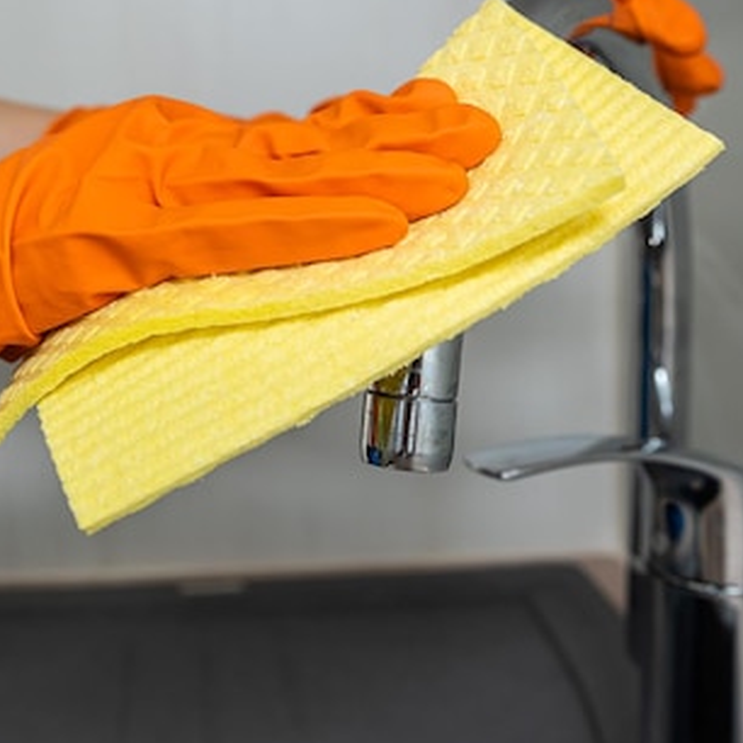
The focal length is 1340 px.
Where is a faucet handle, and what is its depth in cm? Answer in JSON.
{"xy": [676, 508], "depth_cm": 46.5}
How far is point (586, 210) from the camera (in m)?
0.33
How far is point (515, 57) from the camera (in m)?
0.39
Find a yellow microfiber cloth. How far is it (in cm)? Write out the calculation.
Pixel: (372, 304)
Opposite edges: (59, 464), (664, 108)
Apparent size = sqrt((664 - 59)^2 + (464 - 108)^2) = 702 px
Actual size ≈ 18.1 cm
Depth = focal length * actual size / apparent size = 1340 * 18.1 / 702 = 34.5 cm
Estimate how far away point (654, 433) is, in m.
0.47
